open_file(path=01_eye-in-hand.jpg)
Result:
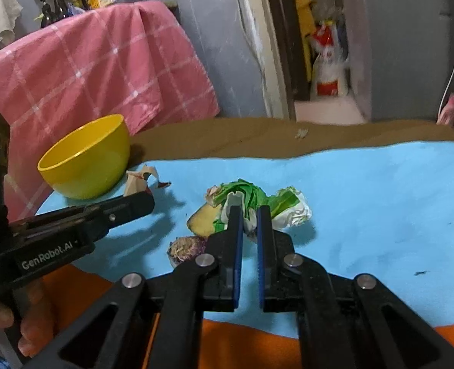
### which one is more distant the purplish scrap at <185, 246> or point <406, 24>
It's point <406, 24>.

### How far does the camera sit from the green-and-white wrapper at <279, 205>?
The depth is 13.5 cm.

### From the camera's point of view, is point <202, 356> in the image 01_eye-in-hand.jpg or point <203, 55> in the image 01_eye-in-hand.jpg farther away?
Point <203, 55> in the image 01_eye-in-hand.jpg, by depth.

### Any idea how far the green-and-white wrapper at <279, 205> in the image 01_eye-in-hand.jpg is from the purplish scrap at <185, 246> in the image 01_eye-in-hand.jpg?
That's roughly 6.4 cm.

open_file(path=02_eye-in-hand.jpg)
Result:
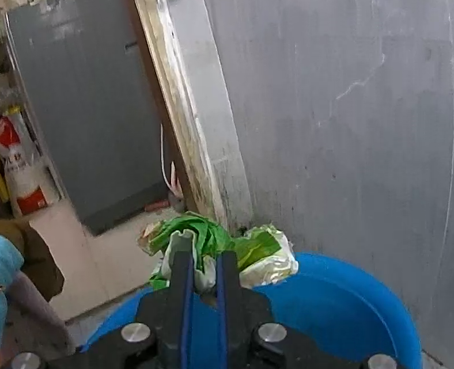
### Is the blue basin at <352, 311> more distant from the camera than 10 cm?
yes

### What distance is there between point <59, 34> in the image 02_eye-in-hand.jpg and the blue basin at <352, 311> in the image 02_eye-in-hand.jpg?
~108.2 cm

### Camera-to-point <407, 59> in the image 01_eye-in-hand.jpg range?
Somewhere near 65.1 cm.

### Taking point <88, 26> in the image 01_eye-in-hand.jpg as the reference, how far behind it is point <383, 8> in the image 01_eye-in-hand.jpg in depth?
It's 24.5 cm deeper.

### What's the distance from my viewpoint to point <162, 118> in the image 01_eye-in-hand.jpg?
The camera is 52.2 cm from point <162, 118> in the image 01_eye-in-hand.jpg.

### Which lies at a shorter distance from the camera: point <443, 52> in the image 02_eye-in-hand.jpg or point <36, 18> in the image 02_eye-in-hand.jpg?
Point <443, 52> in the image 02_eye-in-hand.jpg sits closer.

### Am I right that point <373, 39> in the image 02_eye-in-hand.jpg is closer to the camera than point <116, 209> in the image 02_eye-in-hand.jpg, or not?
yes

